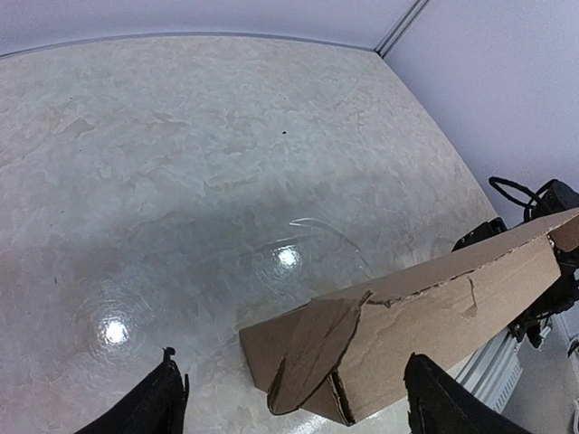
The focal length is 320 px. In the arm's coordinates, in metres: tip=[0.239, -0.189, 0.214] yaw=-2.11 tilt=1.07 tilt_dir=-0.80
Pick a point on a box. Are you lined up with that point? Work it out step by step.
Box: pixel (330, 357)
Spot straight below the gripper: (196, 385)
Error right in the image ≈ 0.025 m
Error up in the image ≈ 0.009 m
Image right, in the arm's axes = (cos(yaw), sin(yaw)) = (cos(-2.11), sin(-2.11)) = (-0.513, -0.858)
Image up, in the arm's axes = (-sin(yaw), cos(yaw)) = (0.858, -0.513)
Move = error right × image right + error up × image up = 0.025 × (-0.513, -0.858) + 0.009 × (0.858, -0.513) = (-0.005, -0.026) m
Goal = tip + move = (0.239, -0.189) + (-0.005, -0.026) = (0.234, -0.215) m
Distance to move = √((-0.005)² + (-0.026)²) = 0.026 m
Lined up (within 0.02 m)? 0.026 ≥ 0.02, so no
